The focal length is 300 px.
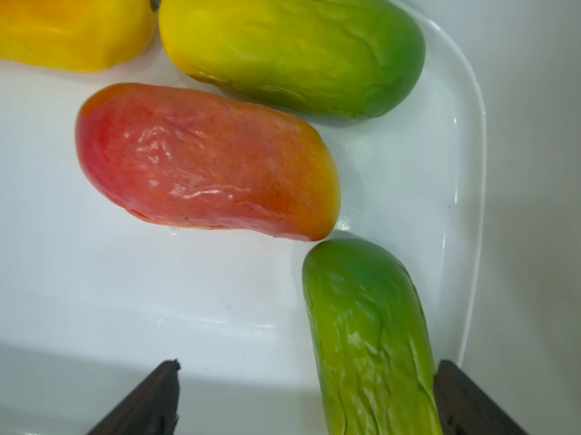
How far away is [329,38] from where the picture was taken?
12.8 cm

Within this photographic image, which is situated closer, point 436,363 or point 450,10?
point 450,10

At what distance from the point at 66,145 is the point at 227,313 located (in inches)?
4.85

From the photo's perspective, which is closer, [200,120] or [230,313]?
[200,120]

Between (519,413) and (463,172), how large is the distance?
11.0 cm

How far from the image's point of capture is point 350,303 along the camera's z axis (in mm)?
127

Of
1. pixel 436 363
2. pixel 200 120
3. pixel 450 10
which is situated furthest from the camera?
pixel 436 363

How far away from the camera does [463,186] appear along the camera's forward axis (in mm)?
167

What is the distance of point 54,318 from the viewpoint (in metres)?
0.17

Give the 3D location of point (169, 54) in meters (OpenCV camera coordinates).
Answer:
(-0.053, -0.068, 0.135)

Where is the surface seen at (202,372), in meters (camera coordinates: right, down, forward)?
(-0.048, 0.080, 0.174)

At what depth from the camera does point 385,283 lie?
0.427ft

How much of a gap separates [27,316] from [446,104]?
25.6 centimetres

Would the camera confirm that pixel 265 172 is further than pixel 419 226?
No

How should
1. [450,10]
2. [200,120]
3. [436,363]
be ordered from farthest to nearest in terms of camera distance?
[436,363] → [450,10] → [200,120]

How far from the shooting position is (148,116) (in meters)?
0.12

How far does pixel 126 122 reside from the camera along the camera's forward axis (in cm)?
11.7

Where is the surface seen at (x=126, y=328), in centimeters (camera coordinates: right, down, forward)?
(-9.0, 5.7, 17.4)

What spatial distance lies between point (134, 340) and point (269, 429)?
0.09 m

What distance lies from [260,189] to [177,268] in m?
0.08

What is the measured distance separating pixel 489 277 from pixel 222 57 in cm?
16.7

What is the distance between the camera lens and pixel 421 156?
0.548 feet

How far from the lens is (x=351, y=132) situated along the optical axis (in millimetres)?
166
